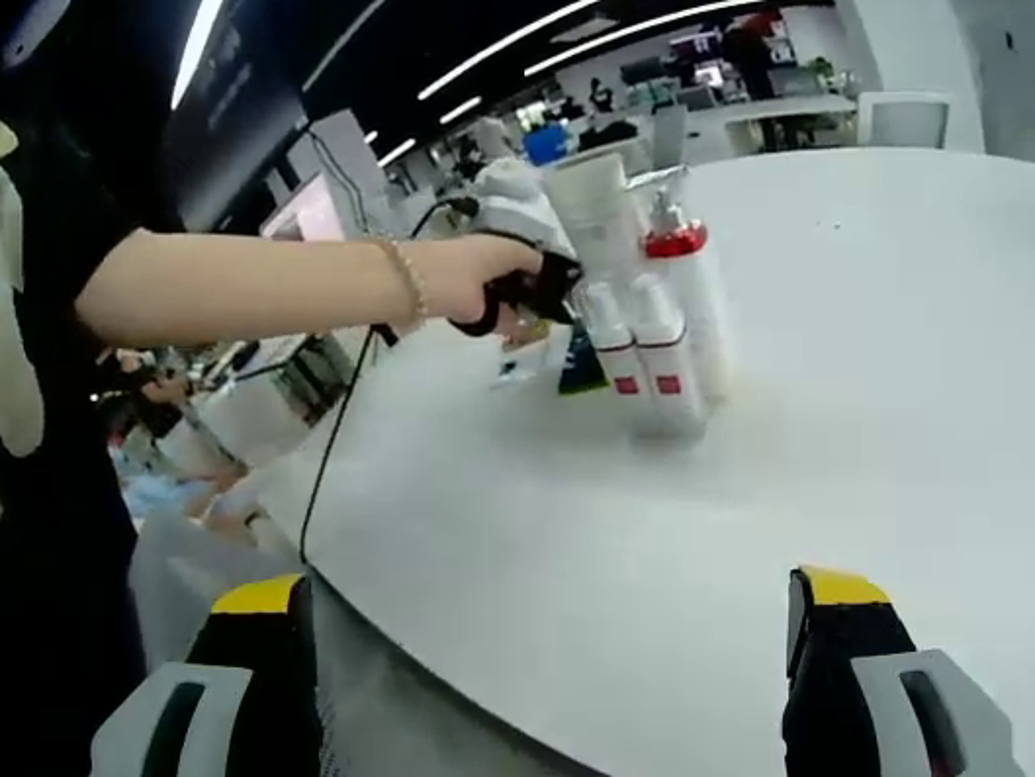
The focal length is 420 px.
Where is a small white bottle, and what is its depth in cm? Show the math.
Position in the image: (679, 410)
Opposite edges: (642, 360), (692, 351)
Apparent span = √((692 − 642)² + (360 − 351)²) = 51 px
True span ≈ 3.2 cm
Distance from the camera = focal length × true span / apparent span = 420 × 3.2 / 51 = 26.4 cm
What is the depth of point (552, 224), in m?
0.332
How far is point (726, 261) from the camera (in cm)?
45.5
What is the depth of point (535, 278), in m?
0.337
